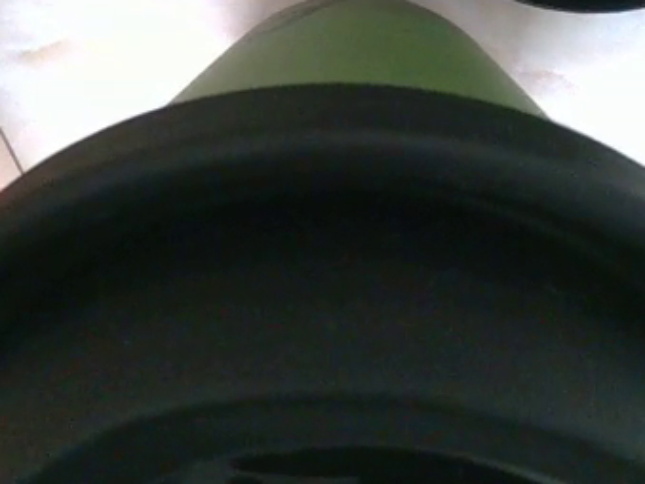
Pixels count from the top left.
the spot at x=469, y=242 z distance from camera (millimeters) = 59
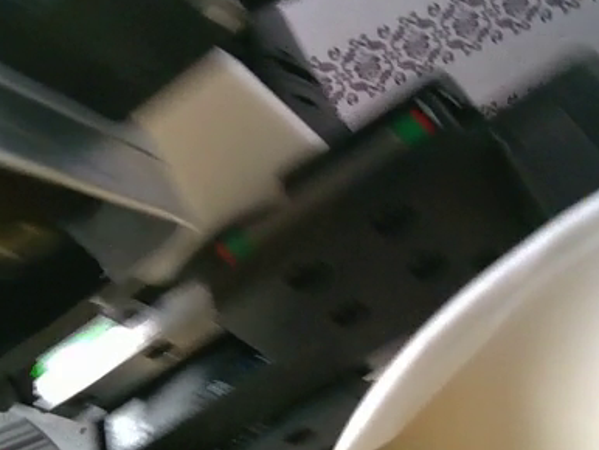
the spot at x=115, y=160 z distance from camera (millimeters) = 67
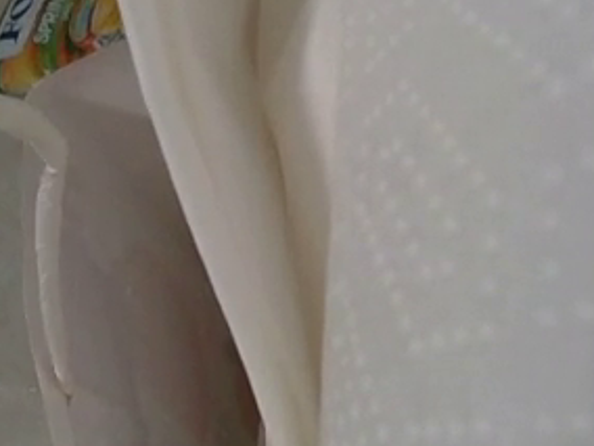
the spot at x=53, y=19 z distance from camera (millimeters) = 525
